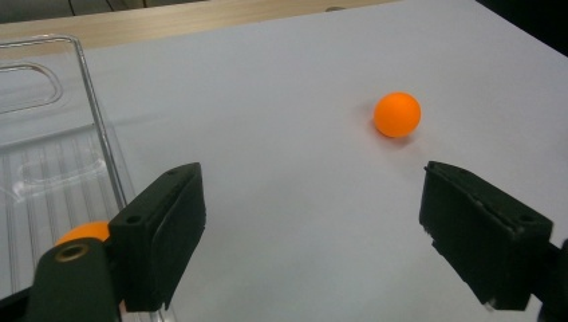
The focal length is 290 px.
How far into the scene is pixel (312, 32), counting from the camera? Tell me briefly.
Along the camera's viewing axis, pixel (312, 32) is 0.348 m out.
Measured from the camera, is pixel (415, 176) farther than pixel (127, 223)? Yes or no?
Yes
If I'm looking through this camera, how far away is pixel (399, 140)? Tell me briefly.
The range from the camera to pixel (399, 140) is 0.266 m.
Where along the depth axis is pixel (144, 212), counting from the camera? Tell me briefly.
The z-distance from the camera to pixel (144, 212) is 0.066 m.
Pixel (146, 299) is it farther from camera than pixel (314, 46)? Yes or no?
No
